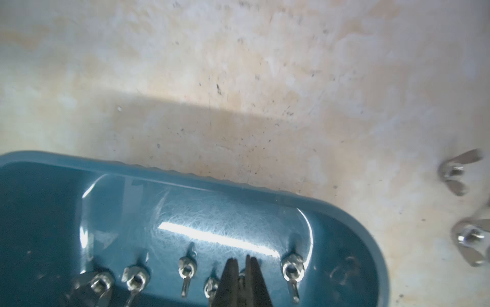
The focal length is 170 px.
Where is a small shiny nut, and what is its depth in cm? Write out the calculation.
Pixel: (291, 263)
Edges: (291, 254), (294, 281)
Size in pixels = sqrt((294 - 291)**2 + (281 - 254)**2) = 27 px
Real size ~ 2.3 cm
Depth = focal length * real size / size in pixels = 170 * 2.3 / 27 = 14.5 cm
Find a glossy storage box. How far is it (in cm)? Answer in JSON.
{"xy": [89, 215], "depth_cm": 16.0}
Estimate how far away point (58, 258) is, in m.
0.14
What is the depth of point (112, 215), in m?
0.16
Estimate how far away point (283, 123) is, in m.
0.14
